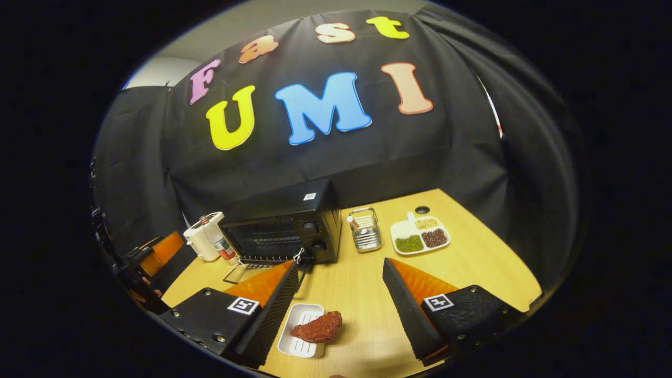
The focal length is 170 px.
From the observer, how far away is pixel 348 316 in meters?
0.236

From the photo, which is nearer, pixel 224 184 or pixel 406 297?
pixel 406 297

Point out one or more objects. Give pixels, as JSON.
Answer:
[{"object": "reddish-brown food", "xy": [316, 327]}]

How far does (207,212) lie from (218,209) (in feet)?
0.271

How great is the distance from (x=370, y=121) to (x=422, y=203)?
0.415 metres

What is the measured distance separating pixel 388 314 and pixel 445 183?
64.8 centimetres

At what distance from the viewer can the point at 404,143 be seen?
618 mm

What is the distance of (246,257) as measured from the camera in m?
0.440

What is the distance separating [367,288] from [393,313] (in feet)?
0.307

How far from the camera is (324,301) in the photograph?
28.9cm

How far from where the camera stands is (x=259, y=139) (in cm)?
66.4

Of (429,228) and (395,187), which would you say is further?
(395,187)

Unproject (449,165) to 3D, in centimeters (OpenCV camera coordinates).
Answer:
(48.9, -13.6, 60.8)

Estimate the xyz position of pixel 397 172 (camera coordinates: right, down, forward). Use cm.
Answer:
(24.8, -9.4, 65.9)

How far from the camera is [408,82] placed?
0.521 meters

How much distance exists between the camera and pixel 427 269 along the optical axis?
0.294 metres

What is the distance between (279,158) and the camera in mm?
691

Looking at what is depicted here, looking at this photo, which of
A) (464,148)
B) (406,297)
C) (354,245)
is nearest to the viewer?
(406,297)
